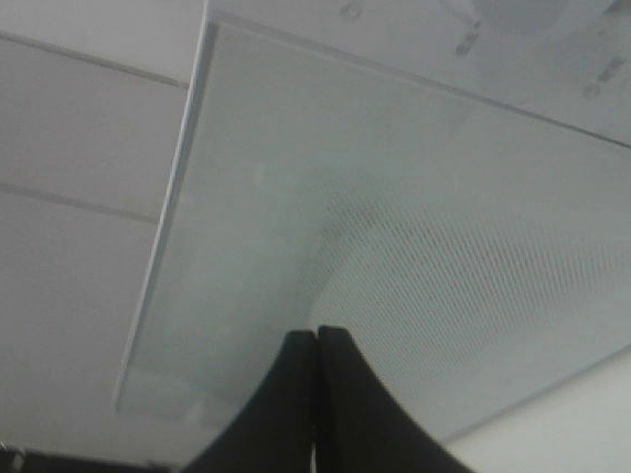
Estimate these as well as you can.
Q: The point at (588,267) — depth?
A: about 23.1 cm
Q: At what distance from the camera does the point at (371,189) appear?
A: about 20.1 cm
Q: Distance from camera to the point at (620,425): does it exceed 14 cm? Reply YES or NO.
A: YES
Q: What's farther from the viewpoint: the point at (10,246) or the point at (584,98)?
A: the point at (10,246)
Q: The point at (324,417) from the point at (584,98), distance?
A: about 12.6 cm
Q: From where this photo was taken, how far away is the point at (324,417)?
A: about 9.5 cm
